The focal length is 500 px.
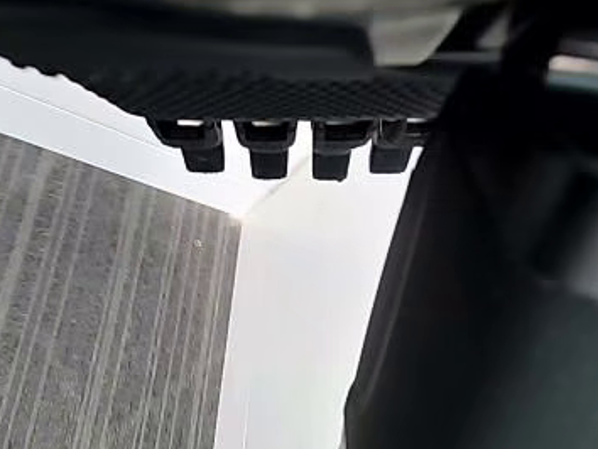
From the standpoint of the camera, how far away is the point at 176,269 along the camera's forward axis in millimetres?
697

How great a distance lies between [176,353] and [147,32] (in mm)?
646

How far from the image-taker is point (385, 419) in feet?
0.20

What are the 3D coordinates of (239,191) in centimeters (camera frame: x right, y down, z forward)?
(-8.6, -4.7, 73.1)

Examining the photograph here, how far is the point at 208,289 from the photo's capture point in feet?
2.33

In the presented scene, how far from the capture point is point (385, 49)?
5.4 cm

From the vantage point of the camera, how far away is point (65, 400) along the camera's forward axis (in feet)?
1.85

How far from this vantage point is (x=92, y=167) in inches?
27.10

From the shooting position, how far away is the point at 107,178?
2.279 ft

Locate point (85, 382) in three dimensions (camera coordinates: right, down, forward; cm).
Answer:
(-25.4, 18.7, 58.3)

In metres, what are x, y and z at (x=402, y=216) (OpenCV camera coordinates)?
(0.013, -0.001, 0.066)

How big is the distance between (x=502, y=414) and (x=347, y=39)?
0.04 meters

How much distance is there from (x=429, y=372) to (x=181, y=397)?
0.64 metres

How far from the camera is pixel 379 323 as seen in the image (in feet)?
0.22

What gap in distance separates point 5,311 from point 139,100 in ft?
1.96

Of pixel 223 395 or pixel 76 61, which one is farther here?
pixel 223 395

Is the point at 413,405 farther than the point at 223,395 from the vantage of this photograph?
No

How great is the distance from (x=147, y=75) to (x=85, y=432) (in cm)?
60.9

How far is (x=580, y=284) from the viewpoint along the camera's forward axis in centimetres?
4.6

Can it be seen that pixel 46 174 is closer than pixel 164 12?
No
